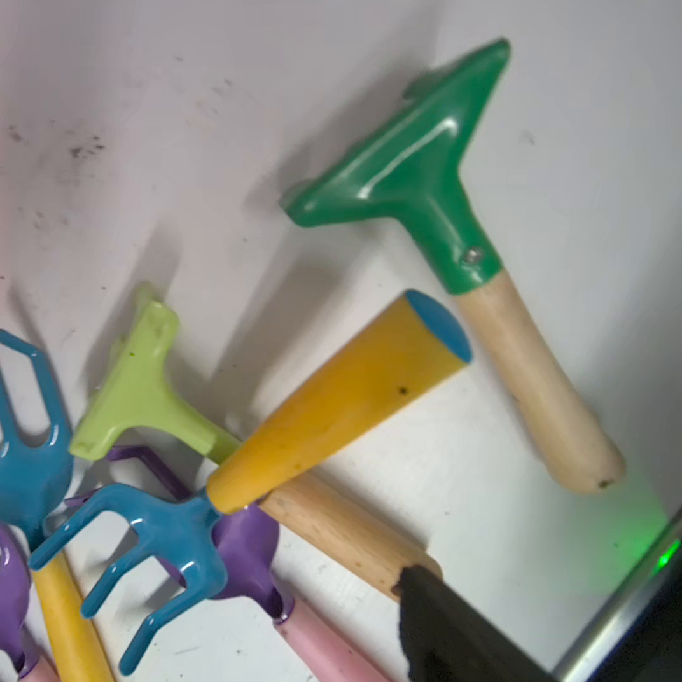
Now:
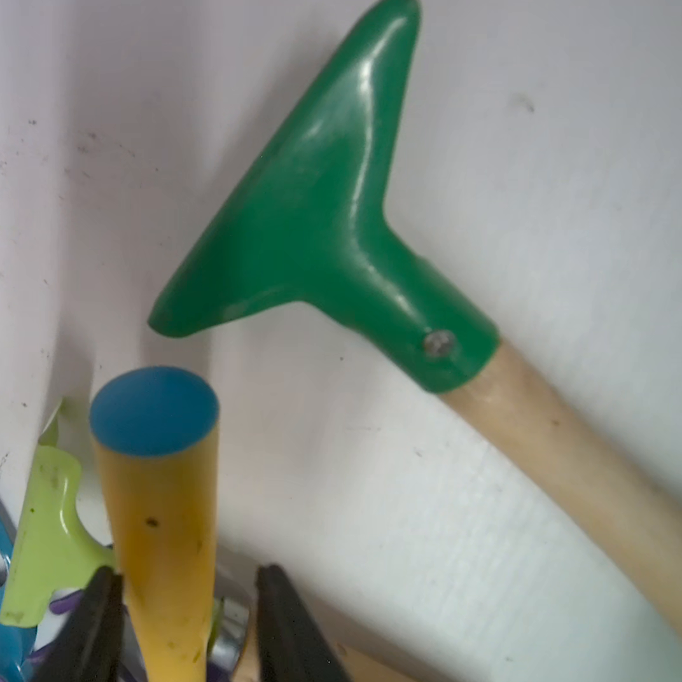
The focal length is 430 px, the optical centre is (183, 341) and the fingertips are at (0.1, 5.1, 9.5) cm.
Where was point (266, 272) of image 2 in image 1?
[382, 192]
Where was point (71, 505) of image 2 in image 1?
[164, 356]
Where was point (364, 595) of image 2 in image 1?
[356, 463]
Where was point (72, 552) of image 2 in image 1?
[155, 395]
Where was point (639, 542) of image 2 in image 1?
[551, 408]
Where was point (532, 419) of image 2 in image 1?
[511, 316]
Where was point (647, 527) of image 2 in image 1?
[557, 398]
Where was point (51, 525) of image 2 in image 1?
[144, 368]
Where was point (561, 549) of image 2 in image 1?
[495, 433]
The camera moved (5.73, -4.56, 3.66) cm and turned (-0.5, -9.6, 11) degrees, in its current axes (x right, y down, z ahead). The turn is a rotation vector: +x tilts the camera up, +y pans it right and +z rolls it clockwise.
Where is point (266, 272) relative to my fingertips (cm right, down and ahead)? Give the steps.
Match in image 1: (382, 192)
Lens distortion: small
With the camera's turn undone = (382, 192) rotated by (0.5, 9.6, -11) degrees = (441, 128)
Parallax in x = 441 - 266 = 175 px
Pixels from centre = 441 - 183 = 258 px
Depth = (focal length * move right - pixels from centre * move ahead) / parallax = (430 * 5.73 - 258 * 3.66) / 175 = (2463.9 - 944.28) / 175 = 1519.62 / 175 = 8.7 cm
Right of the camera = (x - centre x) * depth / focal length = (266 - 183) * 8.7 / 430 = 1.7 cm
Down from the camera = (y - centre y) * depth / focal length = (272 - 341) * 8.7 / 430 = -1.4 cm
From the fingertips = (right, down, depth) - fingertips = (1.7, -1.4, 8.7) - (0.1, 5.1, 9.5) = (1.6, -6.5, -0.8) cm
Is that point where the fingertips would close? no
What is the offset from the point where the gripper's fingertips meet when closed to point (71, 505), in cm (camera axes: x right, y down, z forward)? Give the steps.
Match in image 1: (164, 356)
Lens distortion: small
With the camera's turn undone = (164, 356) rotated by (0.5, 9.6, -11) degrees = (239, 349)
Parallax in x = 239 - 71 = 168 px
Pixels from centre = 239 - 183 = 56 px
Depth = (focal length * move right - pixels from centre * move ahead) / parallax = (430 * 5.73 - 56 * 3.66) / 168 = (2463.9 - 204.96) / 168 = 2258.94 / 168 = 13.4 cm
Right of the camera: about -3.5 cm
Down from the camera: about 4.8 cm
From the fingertips = (right, down, depth) - fingertips = (-3.5, 4.8, 13.4) - (0.1, 5.1, 9.5) = (-3.6, -0.3, 3.9) cm
Is that point where the fingertips would close? no
